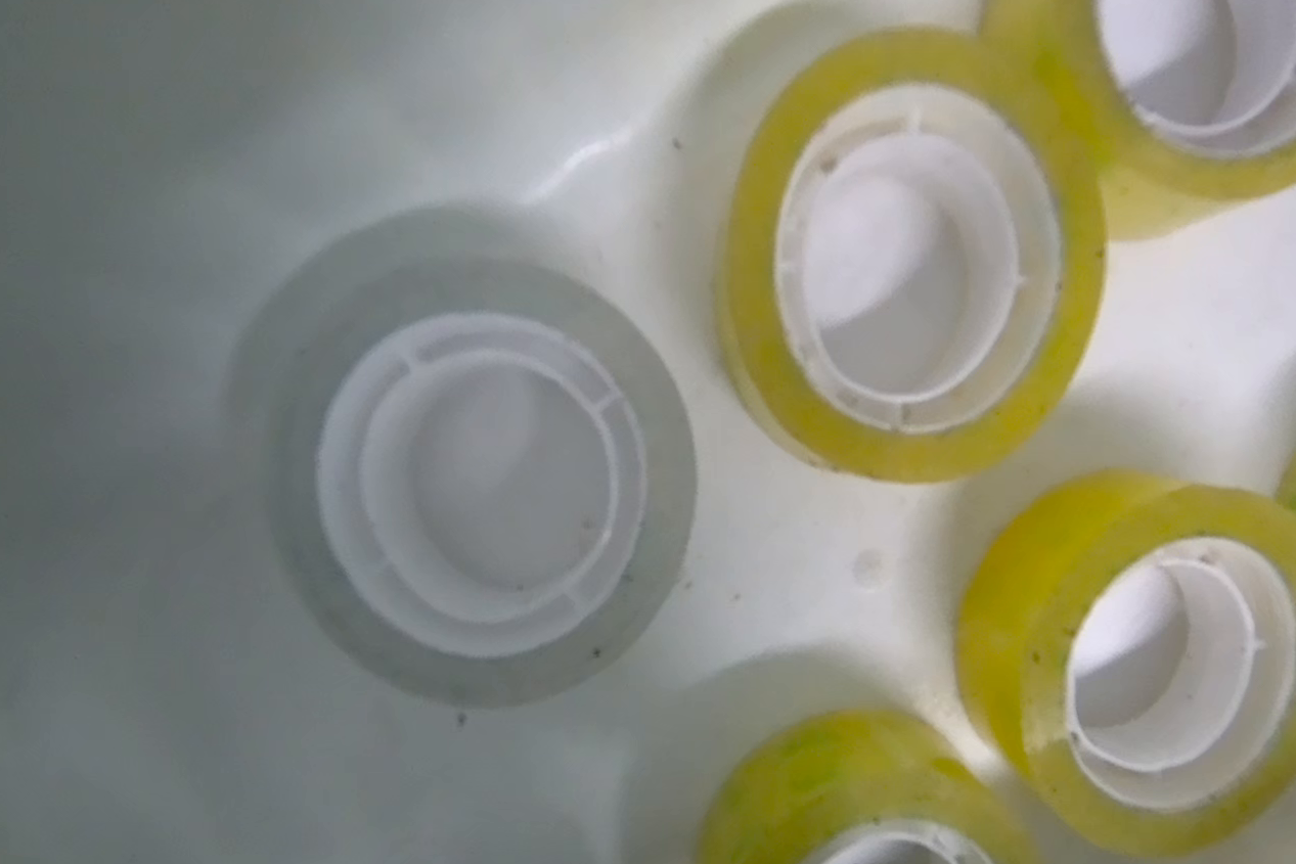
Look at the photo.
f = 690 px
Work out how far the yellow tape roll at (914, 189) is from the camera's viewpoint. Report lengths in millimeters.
97 millimeters
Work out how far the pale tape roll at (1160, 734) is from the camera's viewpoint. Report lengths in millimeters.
111 millimeters
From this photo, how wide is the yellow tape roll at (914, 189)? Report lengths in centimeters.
4.7 centimeters
